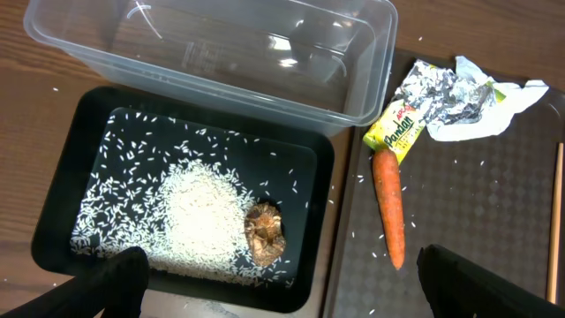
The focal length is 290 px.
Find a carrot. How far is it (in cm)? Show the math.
Position in the image: (385, 162)
Edges: (383, 149), (395, 267)
Span in pixels = √((395 − 383)² + (267 − 149)²) = 119 px
True span ≈ 13.3 cm
Depth = focal length × true span ÷ span in pixels = 290 × 13.3 ÷ 119 = 32.4 cm
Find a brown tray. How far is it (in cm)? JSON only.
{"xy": [478, 206], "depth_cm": 35.2}
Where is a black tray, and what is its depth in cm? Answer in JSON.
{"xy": [303, 148], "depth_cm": 34.2}
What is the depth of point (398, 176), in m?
0.325
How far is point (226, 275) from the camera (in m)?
0.313
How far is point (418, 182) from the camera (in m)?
0.349
